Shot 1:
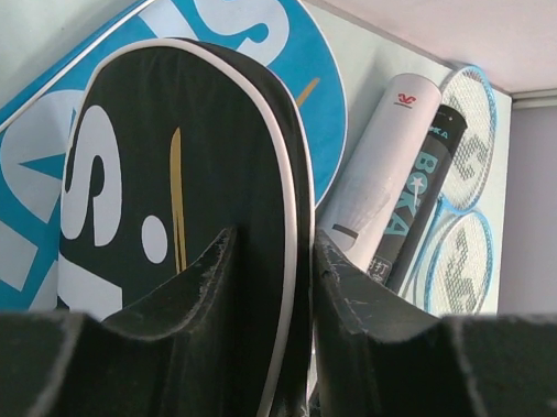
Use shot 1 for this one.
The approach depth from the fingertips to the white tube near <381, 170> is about 214 mm.
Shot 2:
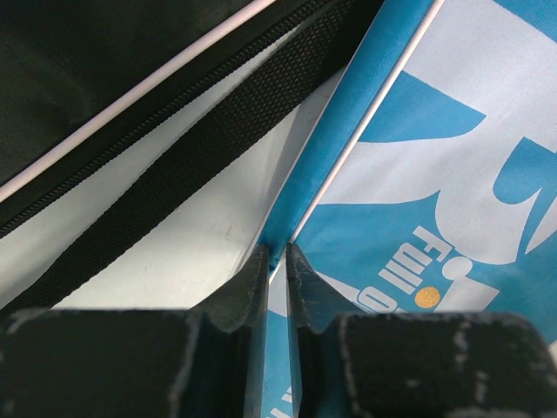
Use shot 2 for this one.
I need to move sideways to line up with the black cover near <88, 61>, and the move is 51 mm to the left.
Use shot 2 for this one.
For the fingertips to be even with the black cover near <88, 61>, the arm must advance 9 mm.
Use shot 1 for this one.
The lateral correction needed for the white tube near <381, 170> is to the right.
